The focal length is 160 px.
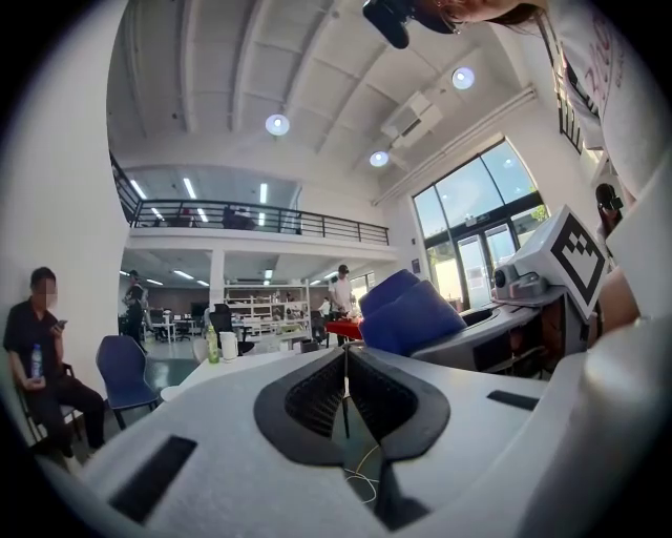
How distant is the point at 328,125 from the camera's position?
3960 millimetres

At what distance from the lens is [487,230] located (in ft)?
10.104

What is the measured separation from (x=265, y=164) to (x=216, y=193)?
290.1 centimetres

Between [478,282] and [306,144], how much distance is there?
6648 millimetres

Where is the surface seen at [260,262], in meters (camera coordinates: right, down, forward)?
(-2.714, -0.235, 5.002)

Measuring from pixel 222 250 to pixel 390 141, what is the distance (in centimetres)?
586.3

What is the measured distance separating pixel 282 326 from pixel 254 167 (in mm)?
4756

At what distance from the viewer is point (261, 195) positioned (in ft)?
19.011

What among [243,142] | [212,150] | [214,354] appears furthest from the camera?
[243,142]

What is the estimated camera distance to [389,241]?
18.997ft

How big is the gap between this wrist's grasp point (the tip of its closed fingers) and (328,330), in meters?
2.594

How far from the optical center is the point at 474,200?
332.6 cm

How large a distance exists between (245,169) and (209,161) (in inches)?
43.58

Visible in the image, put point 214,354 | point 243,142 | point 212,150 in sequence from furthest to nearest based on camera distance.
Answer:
point 243,142
point 212,150
point 214,354

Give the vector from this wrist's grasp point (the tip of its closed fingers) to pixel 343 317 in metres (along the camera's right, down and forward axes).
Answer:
(0.030, 0.789, 2.563)

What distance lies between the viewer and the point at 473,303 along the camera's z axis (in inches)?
132.25

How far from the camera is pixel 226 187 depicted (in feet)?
16.207

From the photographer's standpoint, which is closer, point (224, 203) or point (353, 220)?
point (224, 203)

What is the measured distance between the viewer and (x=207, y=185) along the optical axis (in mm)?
4538

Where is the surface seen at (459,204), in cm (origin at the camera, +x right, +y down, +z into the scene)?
(331.2, -182.8, 370.1)

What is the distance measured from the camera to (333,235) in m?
4.779

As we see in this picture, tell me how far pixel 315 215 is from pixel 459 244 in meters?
4.185

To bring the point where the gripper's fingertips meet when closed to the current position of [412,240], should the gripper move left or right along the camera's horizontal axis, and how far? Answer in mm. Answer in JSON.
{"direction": "right", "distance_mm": 2302}

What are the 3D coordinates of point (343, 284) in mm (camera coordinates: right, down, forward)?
(41, 283, 2953)

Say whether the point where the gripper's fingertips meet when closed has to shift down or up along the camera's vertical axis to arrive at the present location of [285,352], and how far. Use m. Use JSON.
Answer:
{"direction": "down", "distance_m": 0.496}
